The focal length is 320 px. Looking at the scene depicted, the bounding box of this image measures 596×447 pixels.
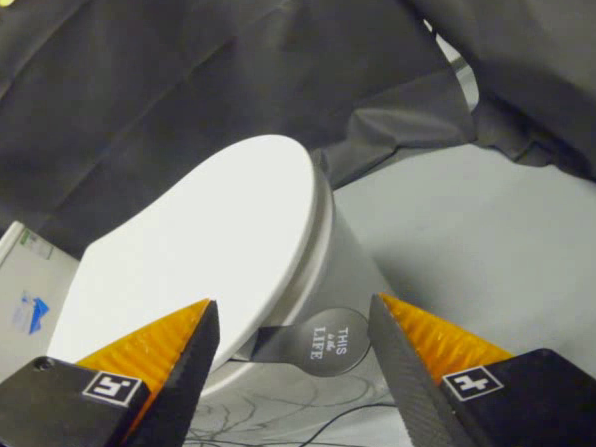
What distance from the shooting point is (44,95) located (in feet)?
2.038

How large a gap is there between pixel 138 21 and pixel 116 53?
11.4cm

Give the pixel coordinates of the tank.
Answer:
[2,302]

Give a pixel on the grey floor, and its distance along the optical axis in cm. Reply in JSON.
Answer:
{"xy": [527, 252], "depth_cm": 47.4}

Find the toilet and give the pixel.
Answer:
(337,252)

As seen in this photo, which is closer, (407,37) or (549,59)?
(549,59)

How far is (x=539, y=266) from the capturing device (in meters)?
0.439

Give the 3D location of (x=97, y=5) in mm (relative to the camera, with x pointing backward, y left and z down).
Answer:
(-506, 525, -607)

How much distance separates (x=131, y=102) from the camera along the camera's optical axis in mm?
739

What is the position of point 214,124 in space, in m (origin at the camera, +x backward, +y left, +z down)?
(-0.860, 0.241, -0.319)

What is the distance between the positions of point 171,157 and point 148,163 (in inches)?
3.00

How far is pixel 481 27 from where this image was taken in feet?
1.347

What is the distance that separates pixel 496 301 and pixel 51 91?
118.2 centimetres

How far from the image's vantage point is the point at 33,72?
1.835 ft

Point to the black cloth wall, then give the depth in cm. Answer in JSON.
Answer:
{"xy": [207, 32], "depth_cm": 66.4}

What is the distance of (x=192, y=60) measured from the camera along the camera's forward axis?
711mm

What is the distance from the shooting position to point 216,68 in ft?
2.443

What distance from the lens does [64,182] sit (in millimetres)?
828

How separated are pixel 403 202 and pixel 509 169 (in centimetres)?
28.7

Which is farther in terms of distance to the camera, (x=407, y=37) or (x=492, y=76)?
(x=407, y=37)

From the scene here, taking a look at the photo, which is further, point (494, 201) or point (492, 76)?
point (494, 201)
